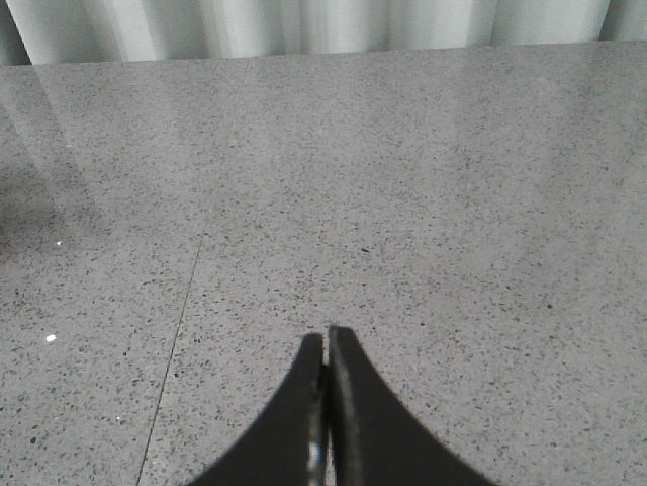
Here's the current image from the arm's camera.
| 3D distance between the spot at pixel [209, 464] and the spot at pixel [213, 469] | 21.3 cm |
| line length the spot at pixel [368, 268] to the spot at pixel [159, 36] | 43.4 cm |
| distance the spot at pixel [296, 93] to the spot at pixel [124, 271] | 29.2 cm |
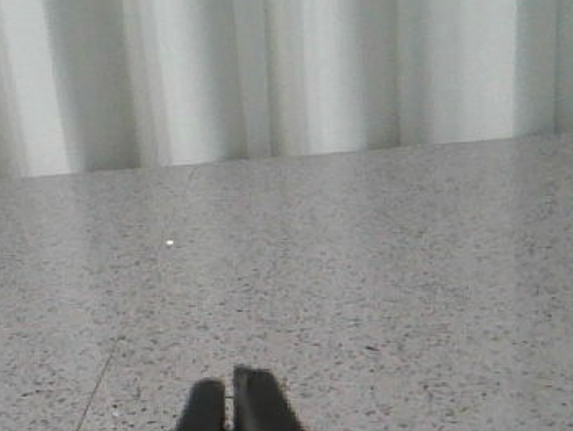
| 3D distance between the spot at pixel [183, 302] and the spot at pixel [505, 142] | 37.4 cm |
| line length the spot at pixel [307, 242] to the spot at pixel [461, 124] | 26.6 cm |
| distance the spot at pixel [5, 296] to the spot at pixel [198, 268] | 11.4 cm |
